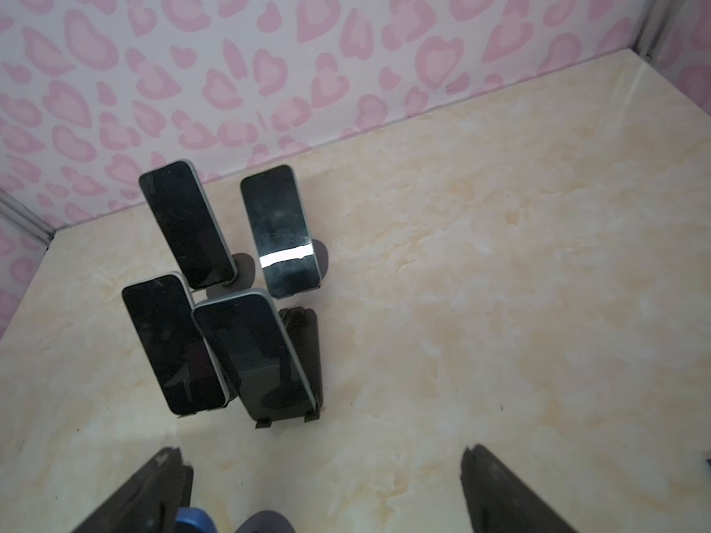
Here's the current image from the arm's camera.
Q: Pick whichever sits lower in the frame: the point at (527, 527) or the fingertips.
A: the point at (527, 527)
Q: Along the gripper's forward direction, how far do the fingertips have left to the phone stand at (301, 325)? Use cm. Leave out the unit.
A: 27.2
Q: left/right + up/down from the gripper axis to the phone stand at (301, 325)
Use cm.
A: left: 1.8 and down: 13.5
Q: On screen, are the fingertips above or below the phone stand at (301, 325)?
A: below
